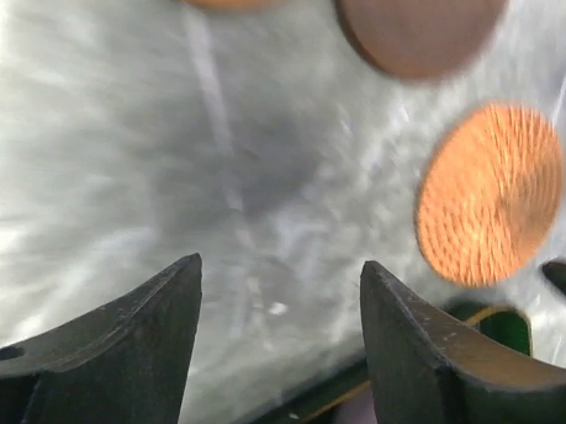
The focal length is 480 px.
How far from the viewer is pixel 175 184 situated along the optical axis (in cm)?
18.6

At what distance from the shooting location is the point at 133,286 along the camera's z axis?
192 mm

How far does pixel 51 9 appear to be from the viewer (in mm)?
154

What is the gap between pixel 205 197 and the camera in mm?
192

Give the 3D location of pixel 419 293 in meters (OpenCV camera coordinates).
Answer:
(0.073, 0.044, 0.254)

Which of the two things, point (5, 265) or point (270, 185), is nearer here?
point (5, 265)

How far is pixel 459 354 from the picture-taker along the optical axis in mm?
77

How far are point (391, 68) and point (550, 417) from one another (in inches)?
6.93

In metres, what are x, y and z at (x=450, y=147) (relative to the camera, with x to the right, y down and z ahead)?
(0.081, -0.031, 0.229)

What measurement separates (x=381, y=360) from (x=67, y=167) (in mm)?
124

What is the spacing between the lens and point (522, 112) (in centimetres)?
23.8

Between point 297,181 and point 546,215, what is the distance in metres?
0.16

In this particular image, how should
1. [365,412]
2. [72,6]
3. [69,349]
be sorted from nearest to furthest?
[69,349] < [72,6] < [365,412]

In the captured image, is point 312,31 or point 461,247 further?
point 461,247

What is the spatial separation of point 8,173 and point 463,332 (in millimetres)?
150

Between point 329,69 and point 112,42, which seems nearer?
point 112,42

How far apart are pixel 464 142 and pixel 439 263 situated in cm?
6.3

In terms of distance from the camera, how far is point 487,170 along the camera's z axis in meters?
0.24

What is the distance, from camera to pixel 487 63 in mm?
227

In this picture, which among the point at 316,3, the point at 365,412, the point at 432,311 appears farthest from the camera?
the point at 365,412

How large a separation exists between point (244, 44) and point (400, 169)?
9.3 centimetres

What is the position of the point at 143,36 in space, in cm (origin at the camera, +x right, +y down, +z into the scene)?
(-4.8, -6.0, 16.7)

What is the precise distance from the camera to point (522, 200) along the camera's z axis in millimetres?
257
